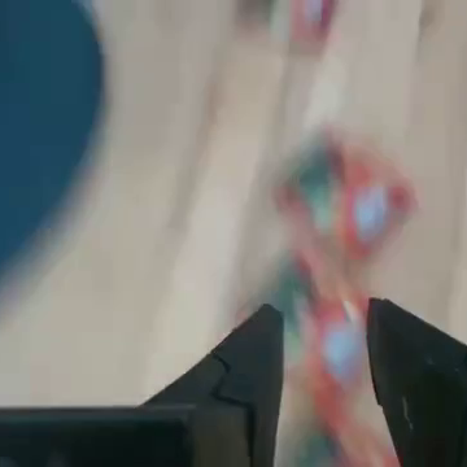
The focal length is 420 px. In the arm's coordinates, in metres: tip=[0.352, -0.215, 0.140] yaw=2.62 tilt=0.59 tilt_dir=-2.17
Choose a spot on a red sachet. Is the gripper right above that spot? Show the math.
Red sachet: at (337, 343)
Going straight down, the gripper lands at: (289, 327)
Offset right in the picture ~ 0.027 m
Offset up in the picture ~ -0.010 m
Picture right, in the arm's axes = (cos(yaw), sin(yaw)) = (cos(2.62), sin(2.62)) = (-0.867, 0.498)
Picture up, in the arm's axes = (-sin(yaw), cos(yaw)) = (-0.498, -0.867)
Move = offset right * picture right + offset up * picture up = 0.027 * (-0.867, 0.498) + (-0.010) * (-0.498, -0.867) = (-0.018, 0.022) m
Target = tip + move = (0.352, -0.215) + (-0.018, 0.022) = (0.334, -0.193) m
Length of the move = sqrt((-0.018)**2 + 0.022**2) = 0.028 m
Lined up (within 0.02 m)? 0.028 >= 0.02, so no
